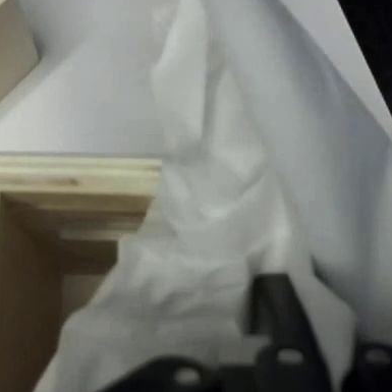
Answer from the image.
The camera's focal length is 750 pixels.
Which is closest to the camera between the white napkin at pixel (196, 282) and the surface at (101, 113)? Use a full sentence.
Comparing how far the white napkin at pixel (196, 282) and the surface at (101, 113) are from the camera, the nearer is the white napkin at pixel (196, 282).
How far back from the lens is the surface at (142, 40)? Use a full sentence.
The distance between the camera and the surface at (142, 40) comes out to 338 millimetres.
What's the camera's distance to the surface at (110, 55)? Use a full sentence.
In camera coordinates, the surface at (110, 55) has a depth of 335 millimetres.
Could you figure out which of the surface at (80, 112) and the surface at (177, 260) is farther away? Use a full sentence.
Seen from the camera, of the surface at (80, 112) and the surface at (177, 260) the further one is the surface at (80, 112).
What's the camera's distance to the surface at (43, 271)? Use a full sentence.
The photo places the surface at (43, 271) at a depth of 249 millimetres.
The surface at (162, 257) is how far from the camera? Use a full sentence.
The range from the camera to the surface at (162, 257) is 179 millimetres.
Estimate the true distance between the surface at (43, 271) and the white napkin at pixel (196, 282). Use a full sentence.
The distance of the surface at (43, 271) from the white napkin at pixel (196, 282) is about 91 millimetres.
